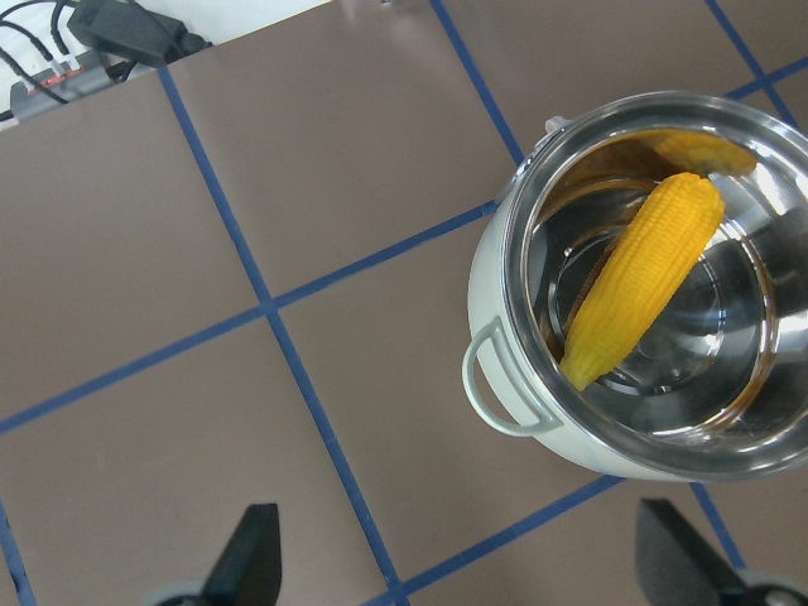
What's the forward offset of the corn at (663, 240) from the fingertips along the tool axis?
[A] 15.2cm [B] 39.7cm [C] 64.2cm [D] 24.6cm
D
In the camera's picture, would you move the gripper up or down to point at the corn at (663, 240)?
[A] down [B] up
B
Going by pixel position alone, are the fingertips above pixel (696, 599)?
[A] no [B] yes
B
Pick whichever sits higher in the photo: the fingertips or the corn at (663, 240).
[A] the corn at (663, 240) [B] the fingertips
A
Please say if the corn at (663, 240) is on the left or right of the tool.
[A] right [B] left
A
